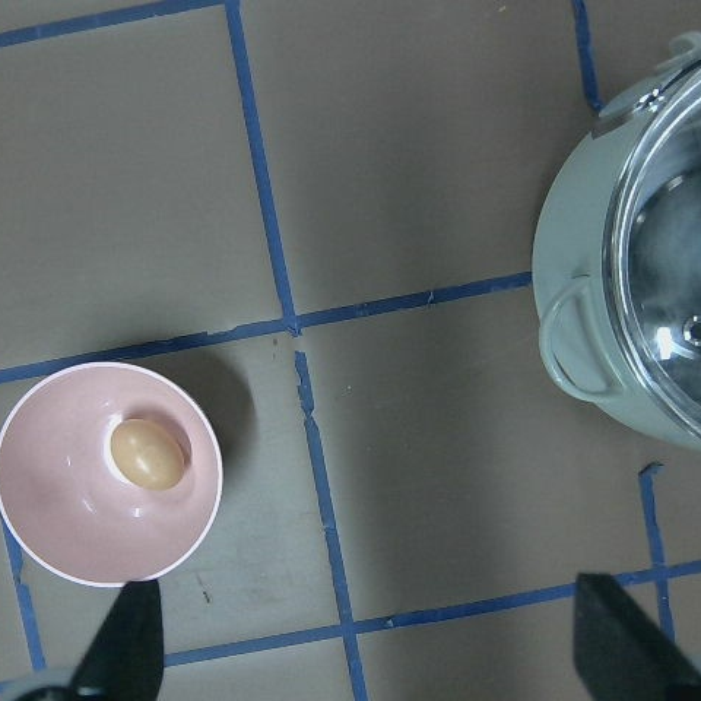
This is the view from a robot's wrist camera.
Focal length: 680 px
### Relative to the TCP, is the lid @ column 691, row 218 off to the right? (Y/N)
Y

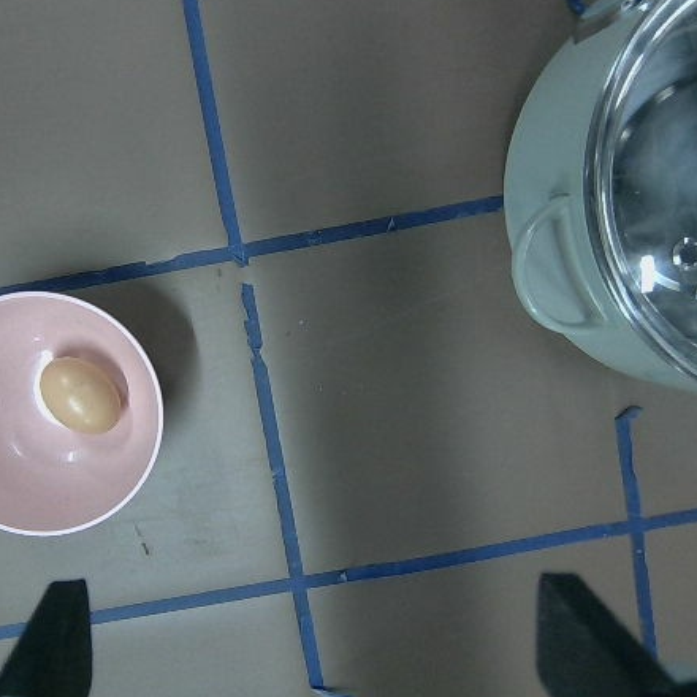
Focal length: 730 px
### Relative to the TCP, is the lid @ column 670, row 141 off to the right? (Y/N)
Y

